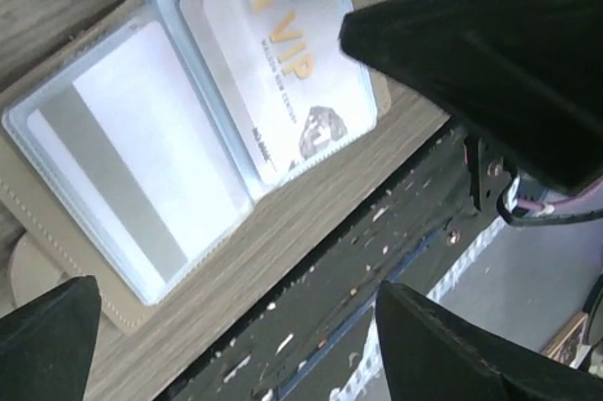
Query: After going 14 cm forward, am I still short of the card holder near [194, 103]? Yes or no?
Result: No.
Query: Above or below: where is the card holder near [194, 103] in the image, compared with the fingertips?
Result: The card holder near [194, 103] appears above the fingertips in the image.
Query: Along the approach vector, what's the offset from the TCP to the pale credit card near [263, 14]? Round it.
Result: Still 10 cm.
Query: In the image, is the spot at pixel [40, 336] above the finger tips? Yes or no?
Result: No.
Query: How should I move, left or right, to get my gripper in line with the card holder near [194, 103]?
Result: My answer: left.
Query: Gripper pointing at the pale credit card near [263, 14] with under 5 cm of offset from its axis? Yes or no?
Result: Yes.
